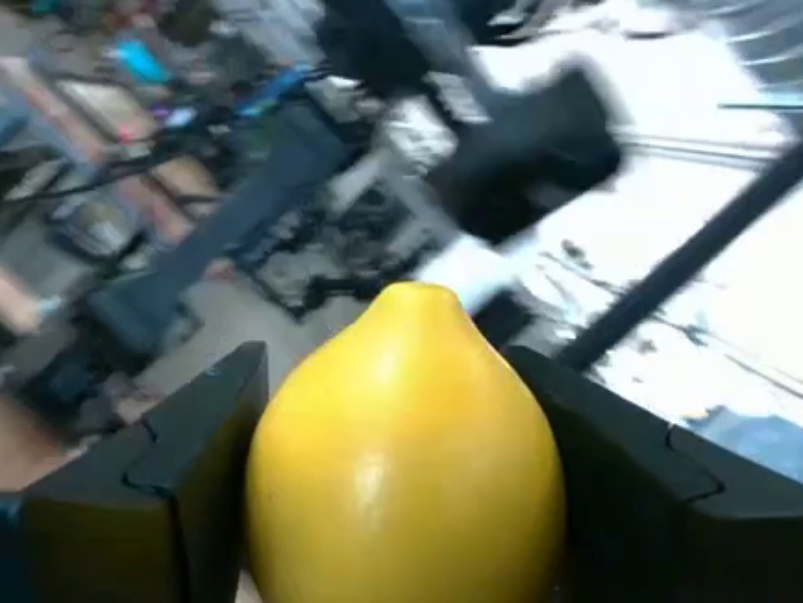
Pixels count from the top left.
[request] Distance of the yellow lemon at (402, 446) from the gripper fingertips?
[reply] 4.0 centimetres
